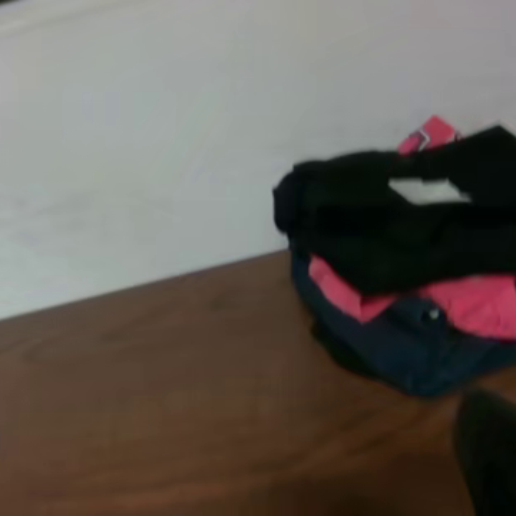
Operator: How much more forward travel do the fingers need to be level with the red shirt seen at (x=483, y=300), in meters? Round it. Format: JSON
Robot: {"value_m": 0.24}
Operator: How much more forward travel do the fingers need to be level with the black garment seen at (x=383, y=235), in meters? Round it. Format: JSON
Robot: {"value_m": 0.28}
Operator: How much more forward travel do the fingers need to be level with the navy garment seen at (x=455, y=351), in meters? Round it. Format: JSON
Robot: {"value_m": 0.23}
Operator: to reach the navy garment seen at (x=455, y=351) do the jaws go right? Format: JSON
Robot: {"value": true}
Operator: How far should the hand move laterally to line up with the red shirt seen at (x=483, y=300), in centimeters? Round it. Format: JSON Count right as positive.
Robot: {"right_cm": 20}
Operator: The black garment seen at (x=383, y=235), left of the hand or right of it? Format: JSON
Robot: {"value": "right"}
